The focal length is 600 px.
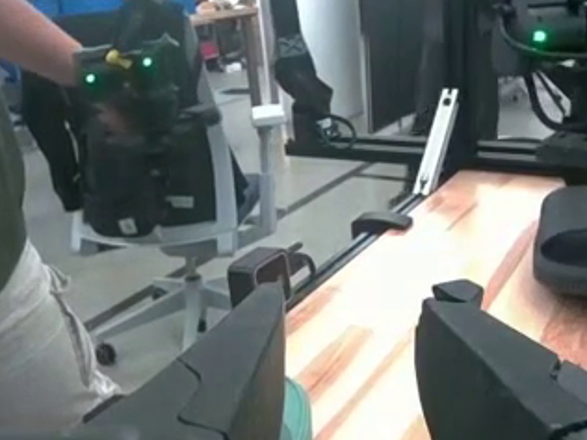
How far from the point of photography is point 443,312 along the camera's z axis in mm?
92

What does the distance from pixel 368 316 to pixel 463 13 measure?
1.425 ft

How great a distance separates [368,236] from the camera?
2.046 ft

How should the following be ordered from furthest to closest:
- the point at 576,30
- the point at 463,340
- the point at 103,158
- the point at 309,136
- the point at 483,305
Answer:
the point at 103,158
the point at 309,136
the point at 576,30
the point at 483,305
the point at 463,340

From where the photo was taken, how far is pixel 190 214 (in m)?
1.667

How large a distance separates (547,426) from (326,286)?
0.470 metres

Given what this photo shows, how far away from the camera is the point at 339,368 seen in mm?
416

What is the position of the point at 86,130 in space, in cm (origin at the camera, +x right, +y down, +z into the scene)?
(-51.9, -22.4, 150.9)

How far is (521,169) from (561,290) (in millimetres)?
341

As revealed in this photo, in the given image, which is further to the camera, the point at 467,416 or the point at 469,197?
the point at 469,197

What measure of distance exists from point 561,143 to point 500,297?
10.30 inches

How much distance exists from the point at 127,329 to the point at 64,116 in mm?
789

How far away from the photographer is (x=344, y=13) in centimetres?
442.7

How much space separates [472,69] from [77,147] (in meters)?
1.144

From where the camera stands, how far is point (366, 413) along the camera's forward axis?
0.370m

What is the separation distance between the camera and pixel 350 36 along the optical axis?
14.684ft

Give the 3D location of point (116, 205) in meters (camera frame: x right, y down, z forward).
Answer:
(-0.464, -0.040, 1.580)

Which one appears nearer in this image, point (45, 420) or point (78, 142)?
point (45, 420)

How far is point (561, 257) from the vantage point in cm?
47.0

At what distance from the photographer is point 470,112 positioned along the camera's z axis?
77.4 cm

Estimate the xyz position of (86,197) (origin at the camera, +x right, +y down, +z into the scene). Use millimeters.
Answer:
(-543, -59, 1584)

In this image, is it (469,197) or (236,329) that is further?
(469,197)

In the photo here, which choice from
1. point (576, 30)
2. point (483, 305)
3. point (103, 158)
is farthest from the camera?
point (103, 158)
